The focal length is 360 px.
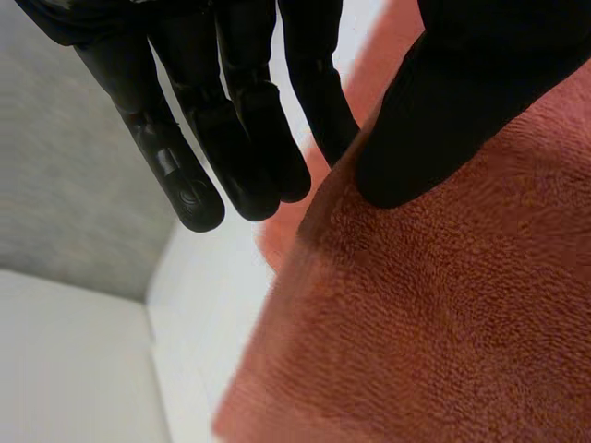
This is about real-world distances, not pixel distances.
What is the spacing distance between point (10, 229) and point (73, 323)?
0.613ft

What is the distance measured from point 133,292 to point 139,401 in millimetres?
288

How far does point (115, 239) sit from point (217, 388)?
39.5cm

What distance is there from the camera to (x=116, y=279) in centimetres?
63.2

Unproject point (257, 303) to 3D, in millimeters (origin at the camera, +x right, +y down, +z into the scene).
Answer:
(-35, 70, 324)

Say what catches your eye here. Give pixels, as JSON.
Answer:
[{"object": "towel", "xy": [443, 323]}]

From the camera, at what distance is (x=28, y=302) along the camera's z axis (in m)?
0.495

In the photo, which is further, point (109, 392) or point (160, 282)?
point (160, 282)

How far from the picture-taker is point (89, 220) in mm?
588

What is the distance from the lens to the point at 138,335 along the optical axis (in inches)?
20.89

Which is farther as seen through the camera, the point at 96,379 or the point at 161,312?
the point at 161,312

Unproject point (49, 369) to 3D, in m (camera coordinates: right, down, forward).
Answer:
(-0.272, 0.160, 0.395)

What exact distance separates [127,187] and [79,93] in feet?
0.510

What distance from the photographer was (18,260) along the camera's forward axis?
558 mm

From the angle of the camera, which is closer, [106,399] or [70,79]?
[106,399]

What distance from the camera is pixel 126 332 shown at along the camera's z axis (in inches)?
20.66

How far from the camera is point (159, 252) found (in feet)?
2.147

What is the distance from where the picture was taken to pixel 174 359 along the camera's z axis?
1.395ft
